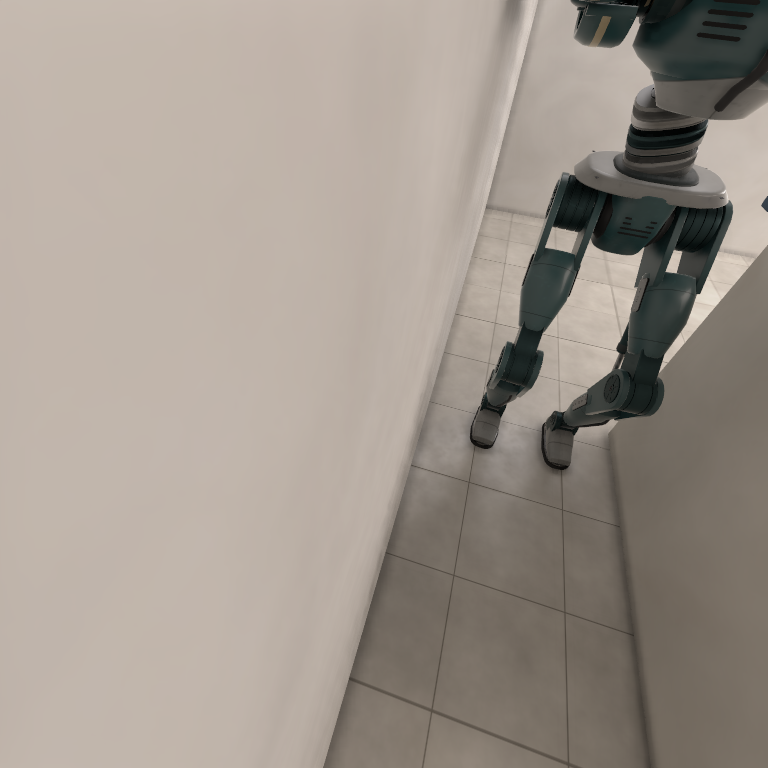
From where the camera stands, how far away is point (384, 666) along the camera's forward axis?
36.12 inches

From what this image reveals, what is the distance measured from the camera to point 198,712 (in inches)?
3.85

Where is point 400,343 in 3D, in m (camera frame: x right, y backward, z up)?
(0.012, -0.284, 0.030)

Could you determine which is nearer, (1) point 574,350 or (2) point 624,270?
(1) point 574,350

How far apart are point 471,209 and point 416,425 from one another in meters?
0.49

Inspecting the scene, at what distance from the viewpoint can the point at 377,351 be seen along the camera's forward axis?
20.6 centimetres

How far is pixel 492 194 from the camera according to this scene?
8.897 feet

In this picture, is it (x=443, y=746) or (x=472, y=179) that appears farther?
(x=443, y=746)

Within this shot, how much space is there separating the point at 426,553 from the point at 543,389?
85.4 cm

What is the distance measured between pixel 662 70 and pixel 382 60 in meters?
0.80

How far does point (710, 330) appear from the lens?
101.3 cm

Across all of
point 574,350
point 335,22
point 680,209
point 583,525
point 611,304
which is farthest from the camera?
point 611,304

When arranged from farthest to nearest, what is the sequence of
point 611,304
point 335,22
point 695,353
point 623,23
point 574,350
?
point 611,304
point 574,350
point 695,353
point 623,23
point 335,22

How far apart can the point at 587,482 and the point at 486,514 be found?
0.39 metres

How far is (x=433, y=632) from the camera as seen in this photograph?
0.97 metres

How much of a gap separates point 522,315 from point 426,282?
0.68 m

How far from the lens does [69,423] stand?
1.68 inches

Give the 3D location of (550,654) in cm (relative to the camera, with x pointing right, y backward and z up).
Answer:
(41.5, -95.5, -67.4)

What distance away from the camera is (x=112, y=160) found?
1.56 inches

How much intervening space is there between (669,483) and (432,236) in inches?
42.47

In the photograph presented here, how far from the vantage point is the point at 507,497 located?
4.063ft

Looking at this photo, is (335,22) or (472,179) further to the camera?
(472,179)

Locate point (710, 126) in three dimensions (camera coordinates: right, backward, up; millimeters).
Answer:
(1828, -2146, 1442)
